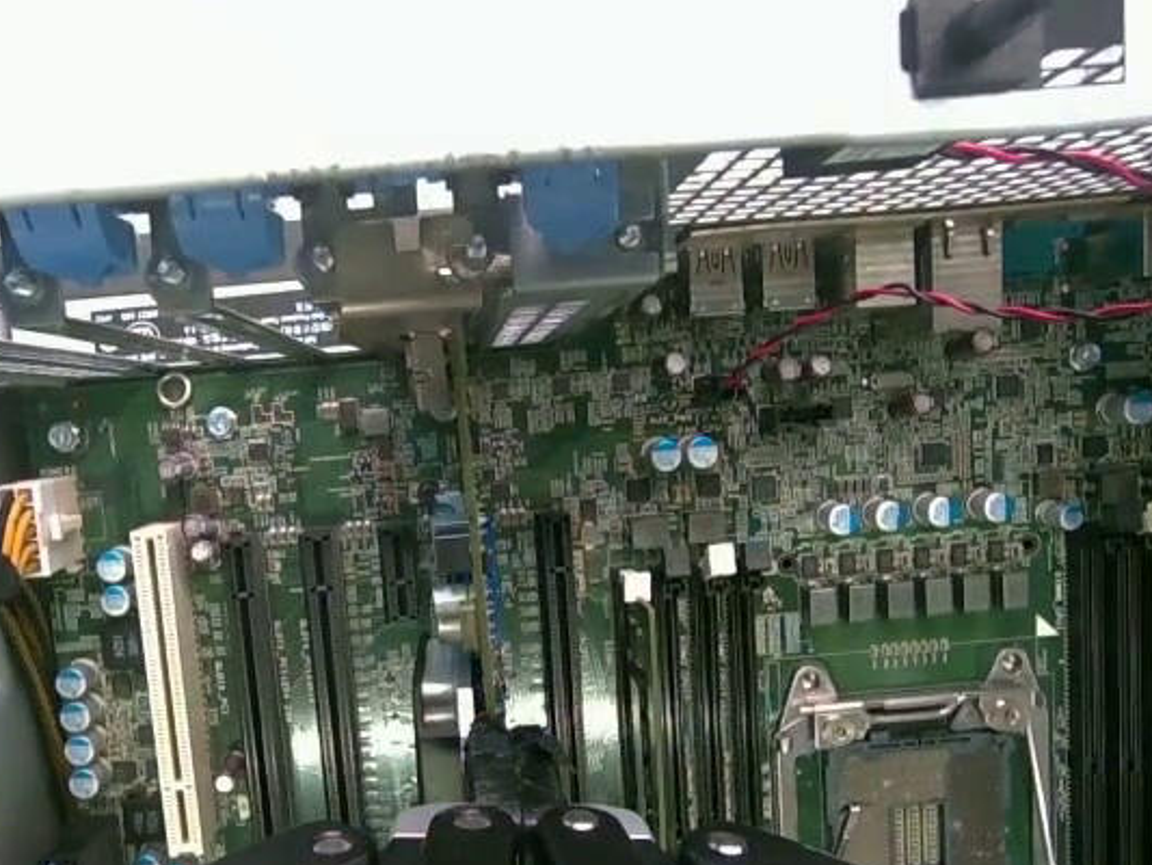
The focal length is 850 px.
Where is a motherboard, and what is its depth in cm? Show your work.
Location: (759, 589)
Endpoints: (85, 539), (1069, 599)
Apparent span = √((1069 − 85)² + (599 − 539)²) = 986 px
Actual span ≈ 26.7 cm
Depth = focal length × actual span ÷ apparent span = 850 × 26.7 ÷ 986 = 23.0 cm
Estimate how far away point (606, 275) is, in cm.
11.4
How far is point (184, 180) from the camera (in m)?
0.07
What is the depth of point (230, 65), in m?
0.07
